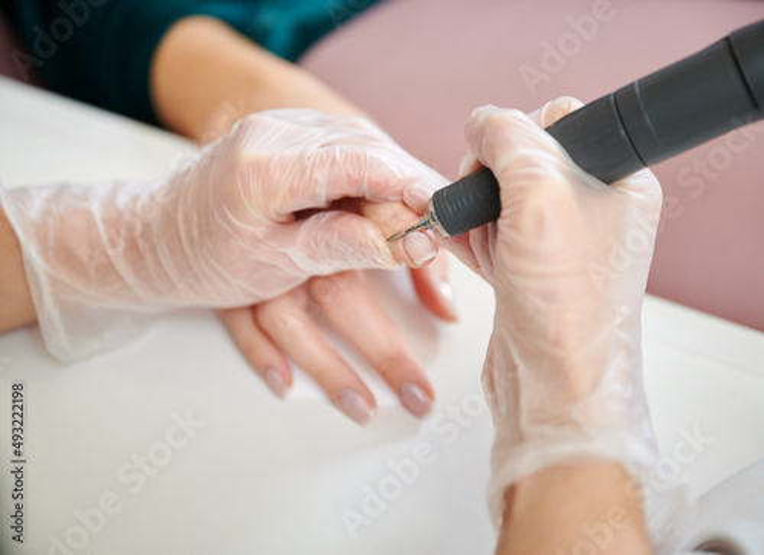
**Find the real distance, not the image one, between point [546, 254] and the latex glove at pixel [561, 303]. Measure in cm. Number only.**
2

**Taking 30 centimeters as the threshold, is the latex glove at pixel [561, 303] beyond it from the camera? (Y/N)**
Y

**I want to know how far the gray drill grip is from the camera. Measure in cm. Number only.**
40

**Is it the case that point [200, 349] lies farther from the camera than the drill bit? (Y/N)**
Y

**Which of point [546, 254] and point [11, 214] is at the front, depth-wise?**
point [546, 254]

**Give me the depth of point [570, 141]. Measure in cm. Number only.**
39

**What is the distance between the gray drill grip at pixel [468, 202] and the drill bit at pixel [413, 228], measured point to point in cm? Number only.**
4

